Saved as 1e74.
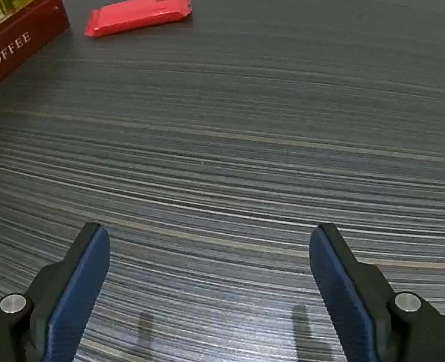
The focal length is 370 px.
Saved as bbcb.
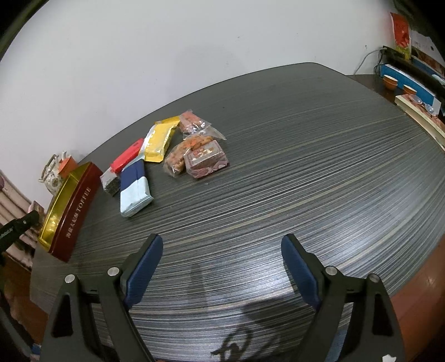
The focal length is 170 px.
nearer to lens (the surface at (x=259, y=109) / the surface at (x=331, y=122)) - The surface at (x=331, y=122)
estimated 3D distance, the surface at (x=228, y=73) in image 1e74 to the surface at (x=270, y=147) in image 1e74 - 8.6 cm
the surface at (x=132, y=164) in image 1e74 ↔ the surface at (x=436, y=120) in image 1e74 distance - 22.8 cm
